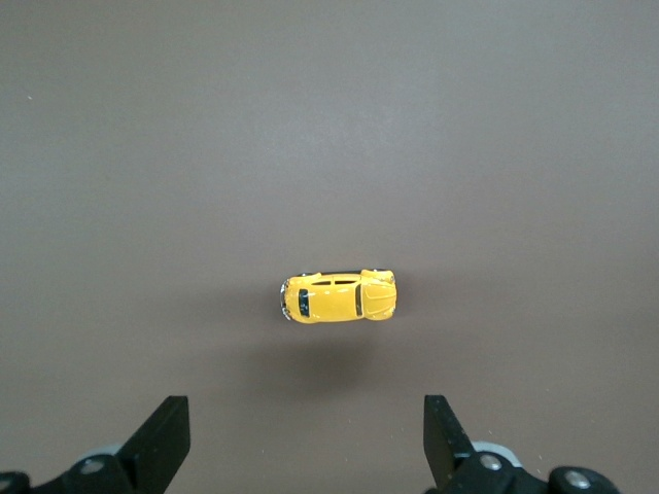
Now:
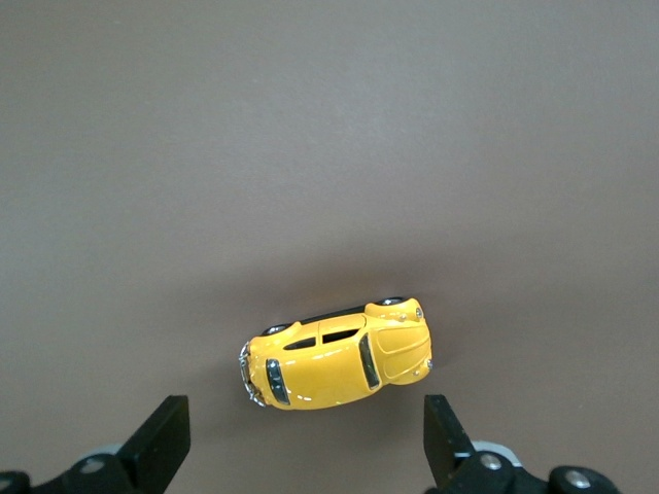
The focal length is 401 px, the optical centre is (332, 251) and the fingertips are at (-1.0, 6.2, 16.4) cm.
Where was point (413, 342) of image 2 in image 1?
[385, 294]
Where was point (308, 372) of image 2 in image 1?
[323, 300]
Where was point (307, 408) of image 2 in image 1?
[317, 321]
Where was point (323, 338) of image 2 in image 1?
[335, 282]
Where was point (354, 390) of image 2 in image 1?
[347, 315]
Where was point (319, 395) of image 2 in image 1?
[326, 315]
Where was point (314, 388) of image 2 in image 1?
[324, 310]
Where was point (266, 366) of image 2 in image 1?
[298, 293]
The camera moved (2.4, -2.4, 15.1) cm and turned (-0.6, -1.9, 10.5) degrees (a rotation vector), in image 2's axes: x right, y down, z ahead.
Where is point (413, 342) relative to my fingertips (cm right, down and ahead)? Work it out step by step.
Match in image 1: (385, 294)
Lens distortion: small
Without the rotation = (385, 294) rotated by (0.6, 1.9, -10.5) degrees = (405, 278)
Parallax in y = 278 − 342 = -64 px
Pixels from centre = 278 − 251 = 27 px
Depth = (focal length × move down − pixels from centre × move ahead) ÷ parallax = (401 × (-2.4) − 27 × 15.1) ÷ (-64) = (-962.4 − 407.7) ÷ (-64) = -1370.1 ÷ (-64) = 21.4 cm
Right of the camera = (x − centre x) × depth ÷ focal length = (413 − 332) × 21.4 ÷ 401 = 4.3 cm
Down from the camera = (y − centre y) × depth ÷ focal length = (342 − 251) × 21.4 ÷ 401 = 4.9 cm
Offset = (right, down, depth) − fingertips = (4.3, 4.9, 21.4) − (-1.0, 6.2, 16.4) = (5.3, -1.3, 5.0) cm
Would the fingertips close on that exact spot? no
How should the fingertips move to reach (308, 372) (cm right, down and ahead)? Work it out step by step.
Match in image 1: (323, 300)
Lens distortion: small
Without the rotation = (323, 300) rotated by (0.6, 1.9, -10.5) degrees = (345, 295)
Parallax in y = 295 − 372 = -77 px
Pixels from centre = 295 − 251 = 44 px
Depth = (focal length × move down − pixels from centre × move ahead) ÷ parallax = (401 × (-2.4) − 44 × 15.1) ÷ (-77) = (-962.4 − 664.4) ÷ (-77) = -1626.8 ÷ (-77) = 21.1 cm
Right of the camera = (x − centre x) × depth ÷ focal length = (308 − 332) × 21.1 ÷ 401 = -1.3 cm
Down from the camera = (y − centre y) × depth ÷ focal length = (372 − 251) × 21.1 ÷ 401 = 6.4 cm
Offset = (right, down, depth) − fingertips = (-1.3, 6.4, 21.1) − (-1.0, 6.2, 16.4) = (-0.3, 0.2, 4.7) cm
Would the fingertips close on that exact spot? no
